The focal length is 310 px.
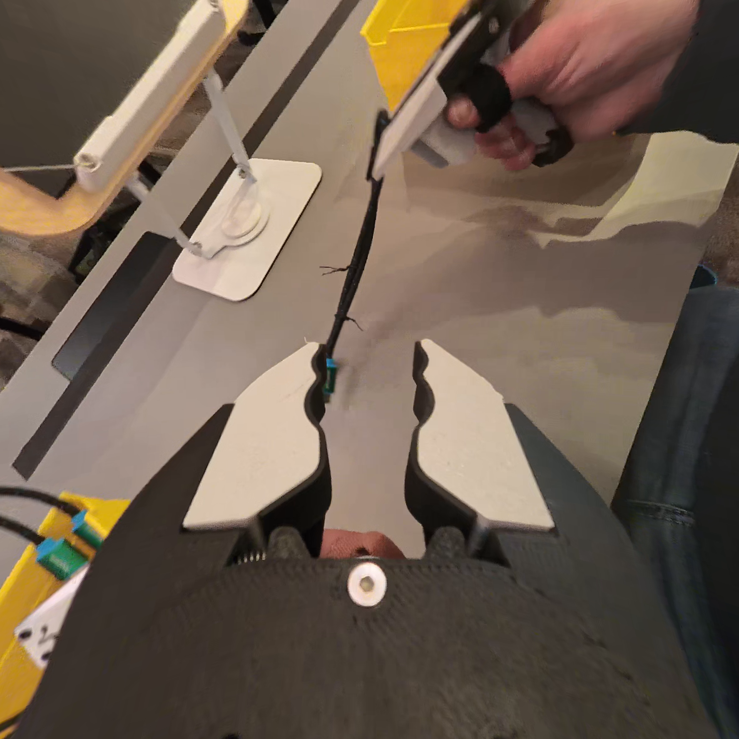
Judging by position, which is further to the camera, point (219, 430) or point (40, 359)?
point (40, 359)

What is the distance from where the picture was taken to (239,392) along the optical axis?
1.152 ft

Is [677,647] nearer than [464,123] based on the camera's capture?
Yes

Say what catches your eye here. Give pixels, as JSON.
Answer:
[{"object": "black braided cable", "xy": [356, 264]}]

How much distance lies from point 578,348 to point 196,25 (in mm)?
432

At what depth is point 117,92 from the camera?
26.0 cm

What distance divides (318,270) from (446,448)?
0.339 metres

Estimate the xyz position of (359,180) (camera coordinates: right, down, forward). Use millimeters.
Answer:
(-13, -246, 404)

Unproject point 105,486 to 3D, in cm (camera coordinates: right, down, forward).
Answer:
(-31.1, 13.8, 36.4)

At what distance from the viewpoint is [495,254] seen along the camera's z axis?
0.311 metres

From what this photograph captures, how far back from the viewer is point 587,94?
8.15 inches

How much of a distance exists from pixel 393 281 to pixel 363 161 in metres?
0.198

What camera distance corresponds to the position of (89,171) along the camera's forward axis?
0.805 feet

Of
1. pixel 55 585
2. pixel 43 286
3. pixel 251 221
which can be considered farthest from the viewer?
pixel 43 286

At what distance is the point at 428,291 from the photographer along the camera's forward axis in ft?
1.053

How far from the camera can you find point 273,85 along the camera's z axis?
54.1 centimetres

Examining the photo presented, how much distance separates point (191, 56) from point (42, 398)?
48.4 centimetres

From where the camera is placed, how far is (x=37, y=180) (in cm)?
24.2
